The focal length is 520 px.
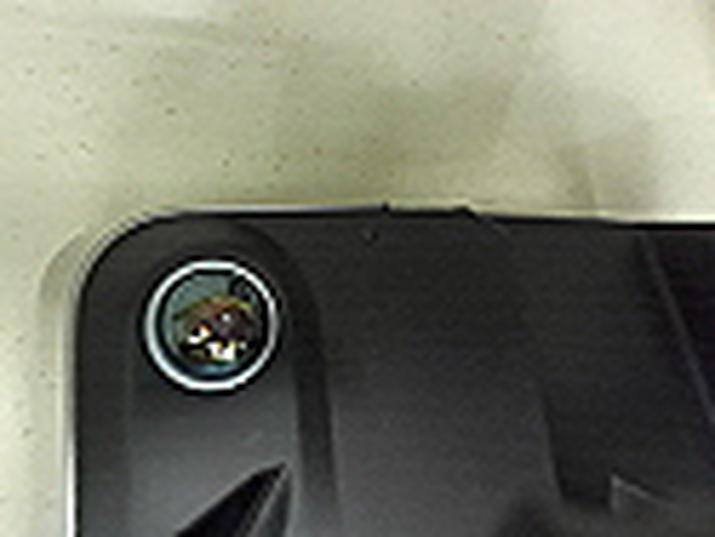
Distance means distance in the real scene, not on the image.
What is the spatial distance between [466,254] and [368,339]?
0.247 feet

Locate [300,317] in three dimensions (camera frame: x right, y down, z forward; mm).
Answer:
(-26, 22, 237)

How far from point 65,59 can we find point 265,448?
43.9cm

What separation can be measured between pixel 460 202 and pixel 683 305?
11.74 inches

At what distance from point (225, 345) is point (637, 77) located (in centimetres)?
85.5

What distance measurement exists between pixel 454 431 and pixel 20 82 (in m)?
0.473

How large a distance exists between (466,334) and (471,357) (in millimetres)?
12

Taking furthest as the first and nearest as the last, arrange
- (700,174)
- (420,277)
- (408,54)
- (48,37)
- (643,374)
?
(700,174) → (408,54) → (48,37) → (643,374) → (420,277)

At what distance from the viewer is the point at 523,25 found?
2.404ft

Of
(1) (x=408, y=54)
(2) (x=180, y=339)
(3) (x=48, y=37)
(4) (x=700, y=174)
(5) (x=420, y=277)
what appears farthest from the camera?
(4) (x=700, y=174)

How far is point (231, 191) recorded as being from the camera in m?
0.525

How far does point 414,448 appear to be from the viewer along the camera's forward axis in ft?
0.804

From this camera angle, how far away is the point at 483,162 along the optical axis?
66.7cm

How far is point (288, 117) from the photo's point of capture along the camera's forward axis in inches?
22.19

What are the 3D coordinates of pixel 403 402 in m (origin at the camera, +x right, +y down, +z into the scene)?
(0.022, 0.064, 0.248)

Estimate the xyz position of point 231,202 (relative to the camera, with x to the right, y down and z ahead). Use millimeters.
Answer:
(-126, -66, 523)

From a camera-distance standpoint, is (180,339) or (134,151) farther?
(134,151)

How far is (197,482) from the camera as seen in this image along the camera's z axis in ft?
0.685

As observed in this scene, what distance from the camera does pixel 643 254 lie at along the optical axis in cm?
41.1

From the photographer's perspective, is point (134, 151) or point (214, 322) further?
point (134, 151)

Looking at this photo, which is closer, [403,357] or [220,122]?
[403,357]

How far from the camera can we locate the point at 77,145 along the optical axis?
0.475 meters

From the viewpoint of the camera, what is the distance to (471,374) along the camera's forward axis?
0.265 metres
